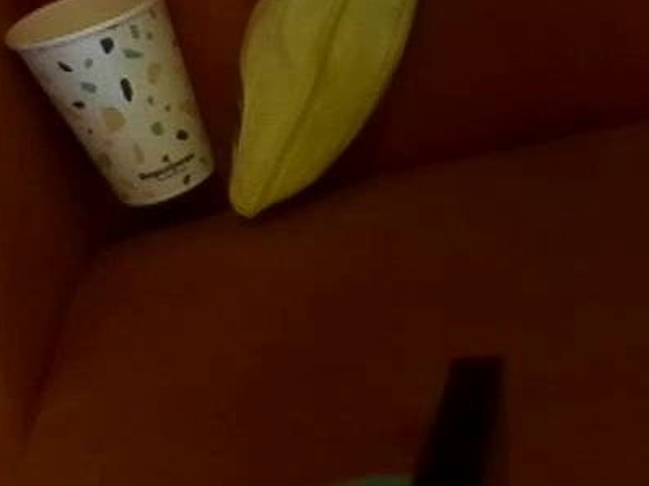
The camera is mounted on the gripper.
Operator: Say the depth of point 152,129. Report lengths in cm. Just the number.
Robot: 72.2
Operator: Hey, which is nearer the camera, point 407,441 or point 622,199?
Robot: point 407,441
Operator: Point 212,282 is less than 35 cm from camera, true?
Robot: no
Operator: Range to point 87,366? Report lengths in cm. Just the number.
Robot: 66.7
